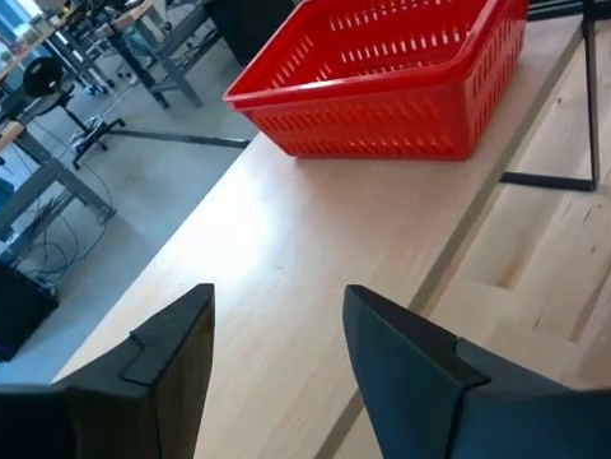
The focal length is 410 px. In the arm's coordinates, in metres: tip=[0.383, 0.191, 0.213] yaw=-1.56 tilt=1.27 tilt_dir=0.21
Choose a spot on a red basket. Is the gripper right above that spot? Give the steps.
Red basket: at (376, 80)
Spot straight below the gripper: (390, 420)
Error right in the picture ≈ 0.048 m, after correcting for the viewing angle (in raw pixels, the point is left of the landing spot)
Error up in the picture ≈ 0.122 m
Picture right, in the arm's axes = (cos(yaw), sin(yaw)) = (cos(-1.56), sin(-1.56)) = (0.011, -1.000)
Picture up, in the arm's axes = (-sin(yaw), cos(yaw)) = (1.000, 0.011)
Move = error right × picture right + error up × picture up = 0.048 × (0.011, -1.000) + 0.122 × (1.000, 0.011) = (0.123, -0.047) m
Goal = tip + move = (0.383, 0.191) + (0.123, -0.047) = (0.506, 0.144) m
Distance to move = √(0.123² + (-0.047)²) = 0.132 m
Lined up (within 0.02 m)? 0.132 ≥ 0.02, so no
